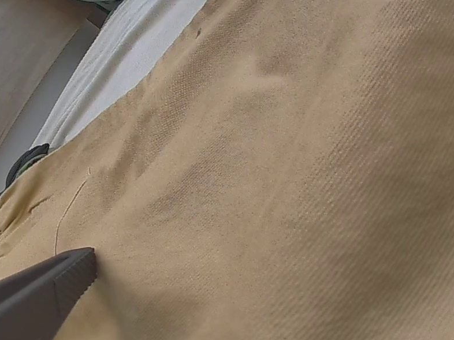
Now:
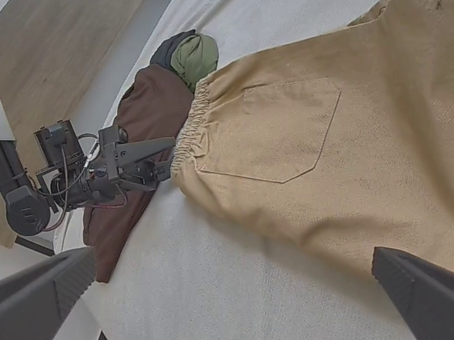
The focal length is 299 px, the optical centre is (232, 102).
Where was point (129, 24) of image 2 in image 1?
[18, 120]
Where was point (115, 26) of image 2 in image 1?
[1, 124]
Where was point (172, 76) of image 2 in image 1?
hidden
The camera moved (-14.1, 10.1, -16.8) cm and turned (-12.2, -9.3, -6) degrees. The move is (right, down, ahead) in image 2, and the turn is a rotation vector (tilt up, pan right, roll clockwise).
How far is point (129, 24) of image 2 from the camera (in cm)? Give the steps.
Match in image 1: (18, 120)
Lens distortion: too large to triangulate
Depth by eye ≈ 108.7 cm
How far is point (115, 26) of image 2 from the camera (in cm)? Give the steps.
Match in image 1: (1, 124)
Lens distortion: too large to triangulate
Depth by eye ≈ 104.6 cm
